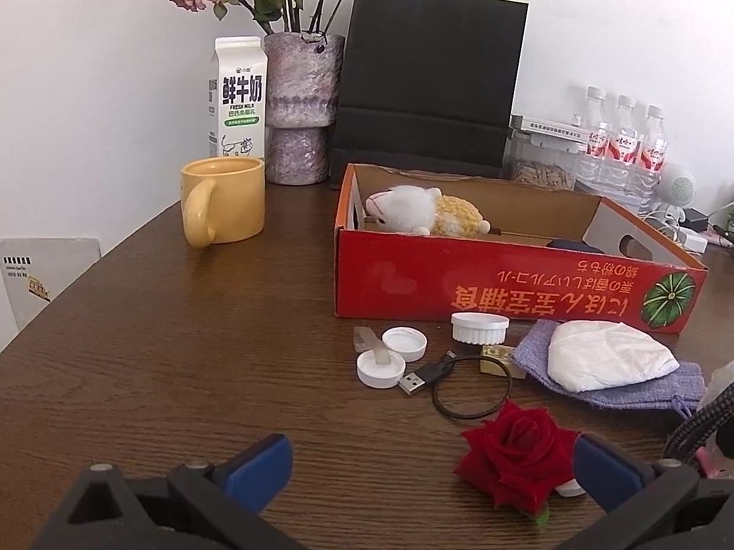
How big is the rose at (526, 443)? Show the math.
True span ~ 5.1 cm
Endpoints: (487, 496), (549, 414)
Apparent span = sqrt((549 - 487)**2 + (496 - 414)**2) = 103 px
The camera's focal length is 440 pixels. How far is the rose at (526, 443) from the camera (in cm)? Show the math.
Depth = focal length * true span / apparent span = 440 * 5.1 / 103 = 21.8 cm
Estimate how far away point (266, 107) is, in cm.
56.0
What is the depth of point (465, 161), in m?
0.628
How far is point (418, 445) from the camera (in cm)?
23.2
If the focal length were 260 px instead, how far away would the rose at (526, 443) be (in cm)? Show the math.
Depth = focal length * true span / apparent span = 260 * 5.1 / 103 = 12.9 cm
